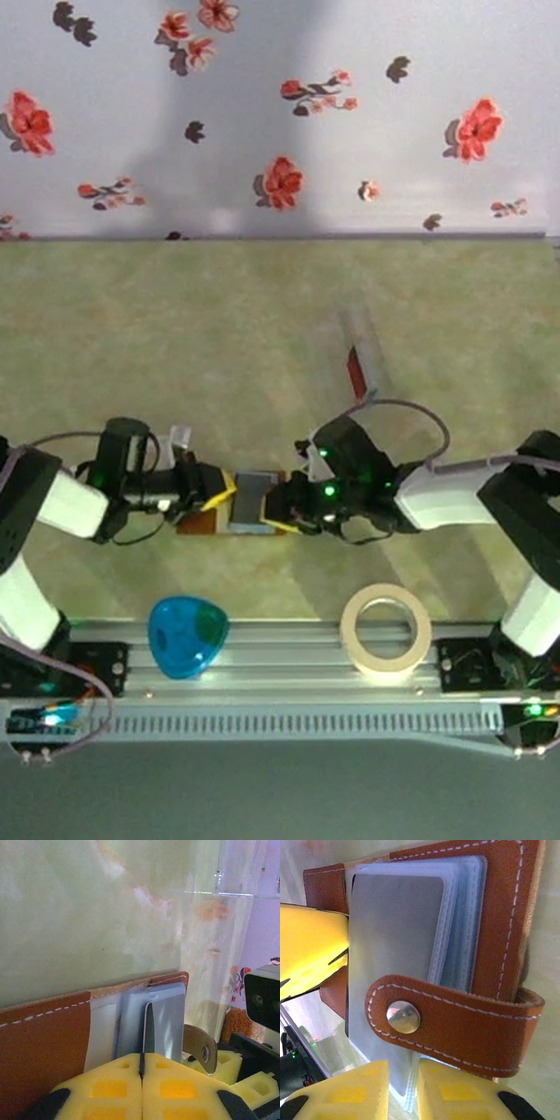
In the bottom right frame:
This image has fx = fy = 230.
To line the gripper up with the snap strap @ (443, 1015), it needs to move 1 cm right.
The forward distance from the fingertips along the approach axis to the grey card @ (397, 950) is 1 cm.
Centering the claw on the grey card @ (397, 950) means moving it 0 cm left and 5 cm up.
